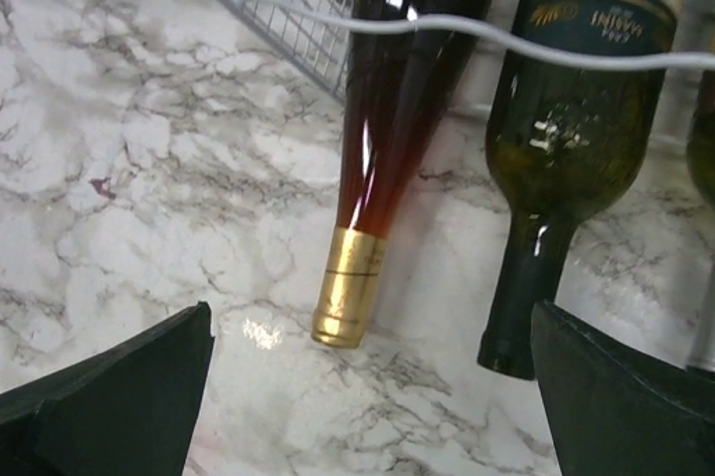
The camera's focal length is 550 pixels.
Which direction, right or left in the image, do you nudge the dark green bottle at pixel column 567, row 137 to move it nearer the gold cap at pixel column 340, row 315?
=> Left
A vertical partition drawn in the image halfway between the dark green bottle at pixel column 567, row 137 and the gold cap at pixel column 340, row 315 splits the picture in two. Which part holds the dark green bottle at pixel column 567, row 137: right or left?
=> Right
